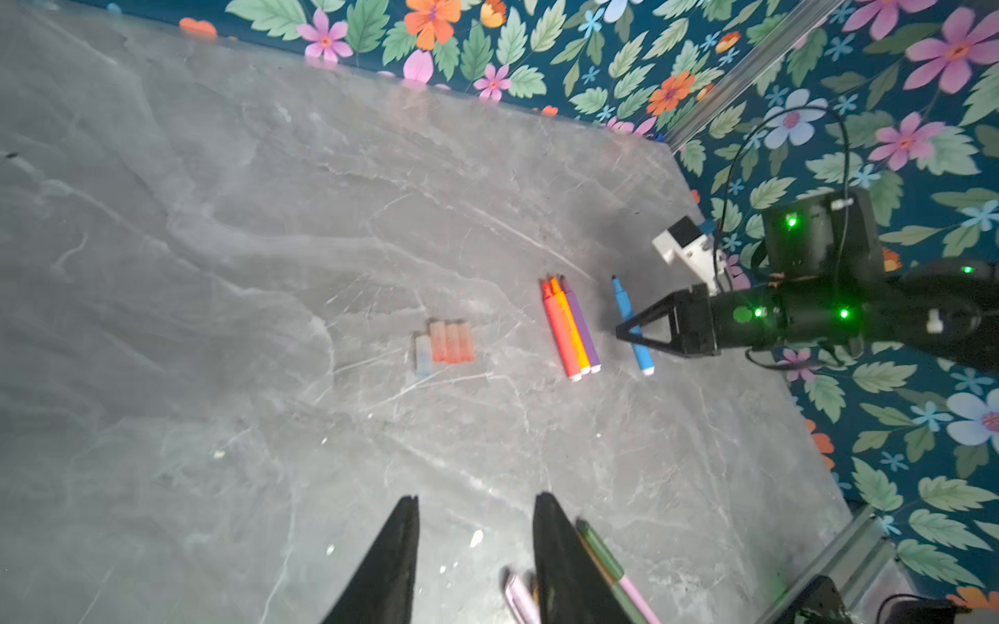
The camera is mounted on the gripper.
1. If the image were flipped horizontally, which would be further left, the uncapped blue pen near (626, 303) or the pale blue cap near (422, 354)?
The uncapped blue pen
2. Suppose the image were accidentally flipped horizontally. Would the uncapped blue pen near (626, 303) then show up to the left or right of the pale blue cap near (422, 354)?
Left
